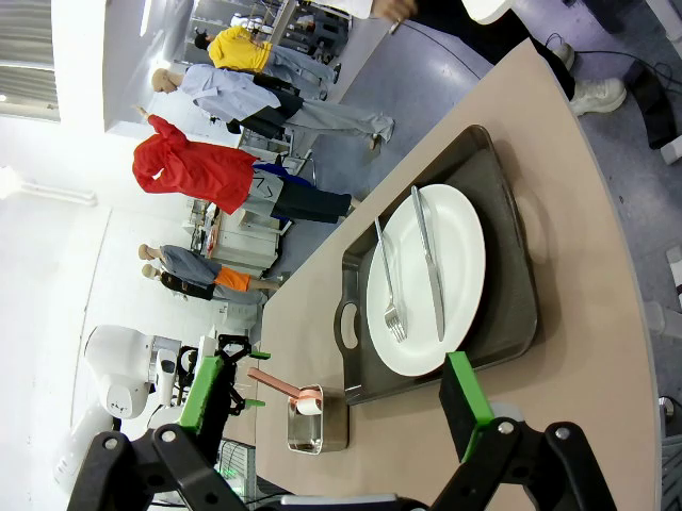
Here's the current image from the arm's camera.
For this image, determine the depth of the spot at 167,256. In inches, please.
About 155.5 inches.

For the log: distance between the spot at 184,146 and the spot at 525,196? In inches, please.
About 95.8 inches.

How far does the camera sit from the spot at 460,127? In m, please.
About 0.514 metres.

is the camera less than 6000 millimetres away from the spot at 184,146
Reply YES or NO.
YES.

